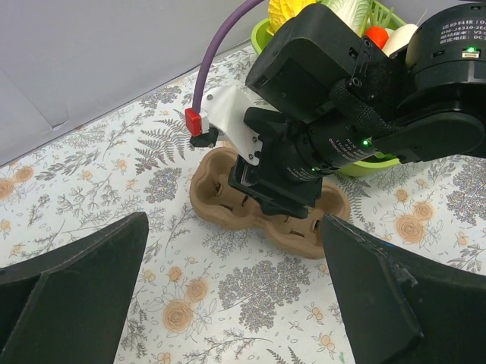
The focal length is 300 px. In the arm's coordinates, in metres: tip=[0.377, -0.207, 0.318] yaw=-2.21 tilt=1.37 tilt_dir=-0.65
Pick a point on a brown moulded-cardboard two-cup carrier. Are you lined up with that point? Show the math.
Brown moulded-cardboard two-cup carrier: at (302, 240)
Spot straight below the gripper: (231, 300)
Error right in the image ≈ 0.090 m
Error up in the image ≈ 0.063 m
Image right, in the arm's axes = (cos(yaw), sin(yaw)) = (cos(-2.21), sin(-2.21)) = (-0.597, -0.803)
Image up, in the arm's axes = (-sin(yaw), cos(yaw)) = (0.803, -0.597)
Move = error right × image right + error up × image up = 0.090 × (-0.597, -0.803) + 0.063 × (0.803, -0.597) = (-0.003, -0.110) m
Target = tip + move = (0.377, -0.207) + (-0.003, -0.110) = (0.374, -0.317) m
Length of the move = √((-0.003)² + (-0.110)²) = 0.110 m
Lined up (within 0.02 m)? 0.110 ≥ 0.02, so no
